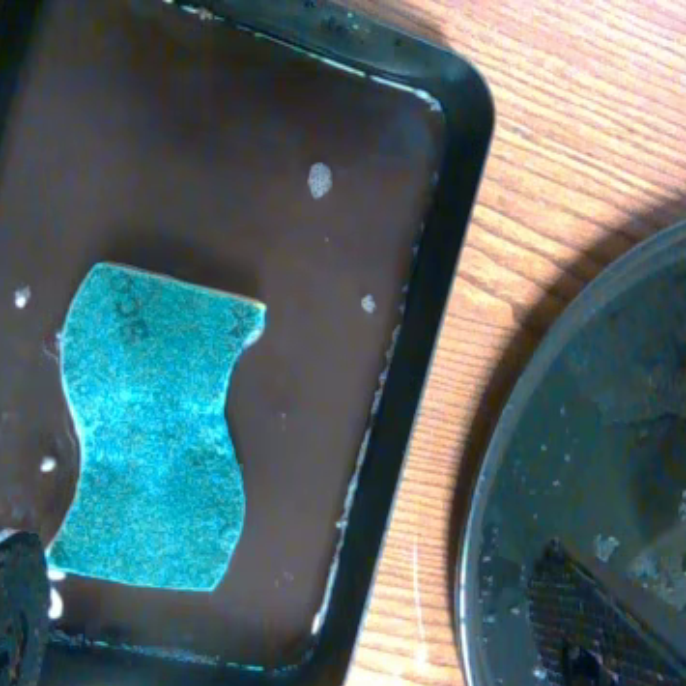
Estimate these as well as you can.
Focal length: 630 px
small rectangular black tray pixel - x=250, y=116
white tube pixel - No white tube visible
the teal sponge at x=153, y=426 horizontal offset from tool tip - Left: 5.4 cm
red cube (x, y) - Not in frame
